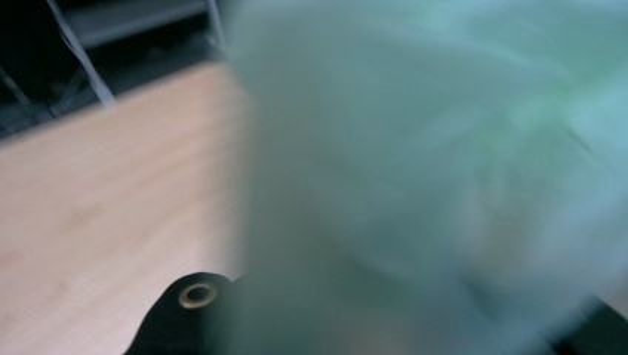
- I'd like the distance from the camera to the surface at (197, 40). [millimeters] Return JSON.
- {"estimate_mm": 2152}
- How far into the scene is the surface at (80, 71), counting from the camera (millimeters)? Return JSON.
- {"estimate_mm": 1724}
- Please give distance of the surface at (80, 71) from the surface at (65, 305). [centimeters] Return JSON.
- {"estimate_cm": 196.5}
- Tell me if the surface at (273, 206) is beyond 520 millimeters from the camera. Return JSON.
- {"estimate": false}
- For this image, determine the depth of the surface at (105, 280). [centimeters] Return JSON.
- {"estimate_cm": 24.0}
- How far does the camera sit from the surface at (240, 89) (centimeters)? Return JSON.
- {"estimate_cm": 42.0}
